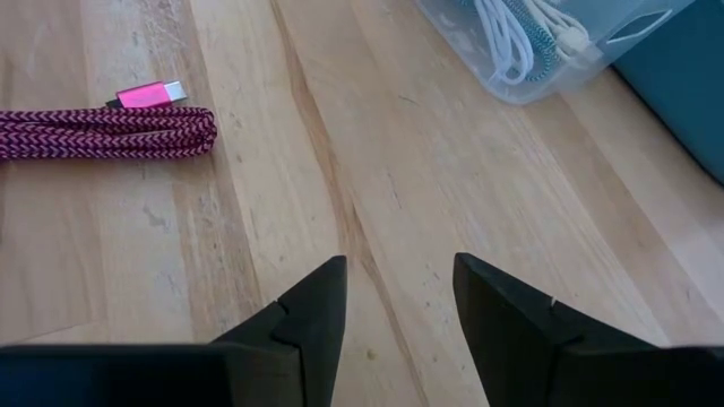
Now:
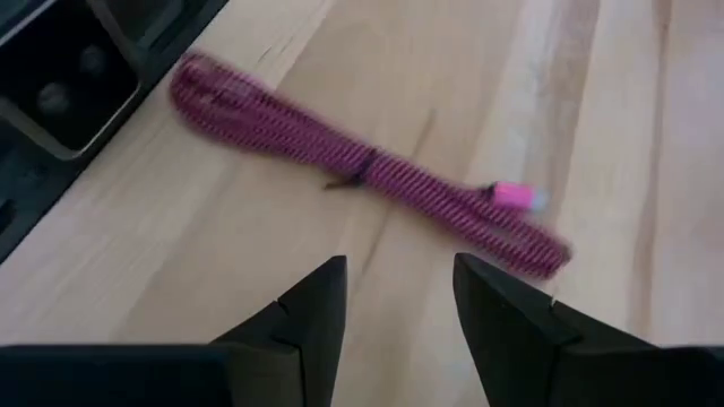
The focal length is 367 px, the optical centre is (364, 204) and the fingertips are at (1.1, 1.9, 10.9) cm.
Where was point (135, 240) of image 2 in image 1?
out of view
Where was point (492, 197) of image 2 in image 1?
[124, 106]
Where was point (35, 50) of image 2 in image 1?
out of view
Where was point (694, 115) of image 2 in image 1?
out of view
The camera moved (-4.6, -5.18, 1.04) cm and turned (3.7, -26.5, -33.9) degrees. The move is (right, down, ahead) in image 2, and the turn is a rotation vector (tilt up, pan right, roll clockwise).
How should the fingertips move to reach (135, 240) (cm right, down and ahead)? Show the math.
Match in image 1: out of view, so can't triangulate
Estimated depth ≈ 13.1 cm
Right of the camera = (x − centre x) × depth ÷ focal length = (135 − 364) × 13.1 ÷ 367 = -8.2 cm
Down from the camera = (y − centre y) × depth ÷ focal length = (240 − 204) × 13.1 ÷ 367 = 1.3 cm
Offset = (right, down, depth) − fingertips = (-8.2, 1.3, 13.1) − (1.1, 1.9, 10.9) = (-9.3, -0.6, 2.2) cm
Between the fingers? no
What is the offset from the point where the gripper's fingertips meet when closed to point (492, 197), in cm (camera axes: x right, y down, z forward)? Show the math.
Match in image 1: (124, 106)
Lens distortion: small
With the camera's turn undone = (124, 106) rotated by (-3.7, 26.5, 33.9) degrees = (386, 86)
Disparity in y = 86 − 197 = -111 px
Pixels from centre = 86 − 204 = -118 px
Depth = (focal length × move down − pixels from centre × move ahead) ÷ disparity = (367 × (-5.18) − (-118) × 1.04) ÷ (-111) = (-1901.06 − (-122.72)) ÷ (-111) = -1778.34 ÷ (-111) = 16.0 cm
Right of the camera = (x − centre x) × depth ÷ focal length = (492 − 364) × 16.0 ÷ 367 = 5.6 cm
Down from the camera = (y − centre y) × depth ÷ focal length = (197 − 204) × 16.0 ÷ 367 = -0.3 cm
Offset = (right, down, depth) − fingertips = (5.6, -0.3, 16.0) − (1.1, 1.9, 10.9) = (4.5, -2.2, 5.1) cm
Between the fingers? no
